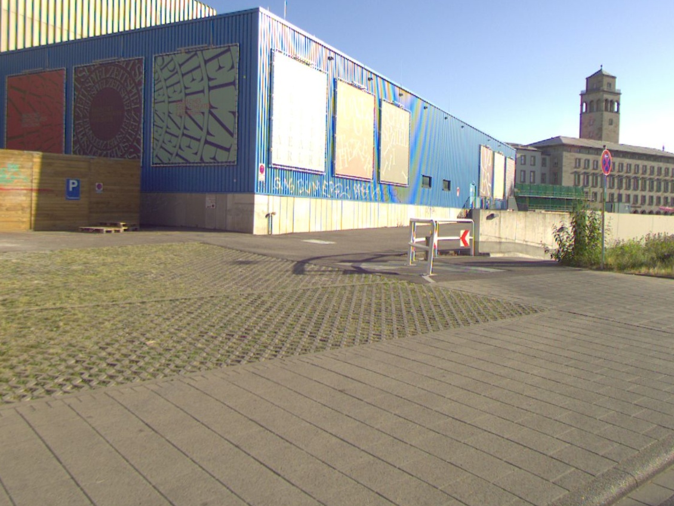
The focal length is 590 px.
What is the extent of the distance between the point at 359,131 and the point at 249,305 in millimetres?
22769

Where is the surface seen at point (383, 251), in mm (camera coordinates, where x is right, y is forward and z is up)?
(1379, 17632, 65)

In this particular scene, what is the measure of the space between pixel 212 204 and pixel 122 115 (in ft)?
20.0

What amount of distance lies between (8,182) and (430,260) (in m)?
13.3

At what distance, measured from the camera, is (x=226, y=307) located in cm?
740

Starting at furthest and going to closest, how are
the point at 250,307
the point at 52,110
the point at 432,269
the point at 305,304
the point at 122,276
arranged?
the point at 52,110
the point at 432,269
the point at 122,276
the point at 305,304
the point at 250,307

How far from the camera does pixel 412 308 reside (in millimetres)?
8116

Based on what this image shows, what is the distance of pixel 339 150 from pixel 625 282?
57.6 feet

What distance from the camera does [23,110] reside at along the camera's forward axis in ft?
90.7

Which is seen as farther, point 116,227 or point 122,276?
point 116,227

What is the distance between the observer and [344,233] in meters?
24.9

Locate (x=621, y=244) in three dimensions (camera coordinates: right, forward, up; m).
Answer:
(7.81, 16.50, 0.25)

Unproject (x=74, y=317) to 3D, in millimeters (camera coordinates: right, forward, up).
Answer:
(-2821, 6339, -667)

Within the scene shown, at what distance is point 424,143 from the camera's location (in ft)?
125

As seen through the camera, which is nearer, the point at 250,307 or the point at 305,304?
the point at 250,307

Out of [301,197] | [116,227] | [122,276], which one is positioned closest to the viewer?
[122,276]

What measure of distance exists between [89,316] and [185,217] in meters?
17.3

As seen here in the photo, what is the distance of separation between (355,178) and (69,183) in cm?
1388

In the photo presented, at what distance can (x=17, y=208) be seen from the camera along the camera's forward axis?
18552 millimetres

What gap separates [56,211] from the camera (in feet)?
64.1

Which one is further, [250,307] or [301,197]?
[301,197]

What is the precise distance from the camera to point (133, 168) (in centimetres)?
2159

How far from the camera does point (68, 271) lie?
9.88 m
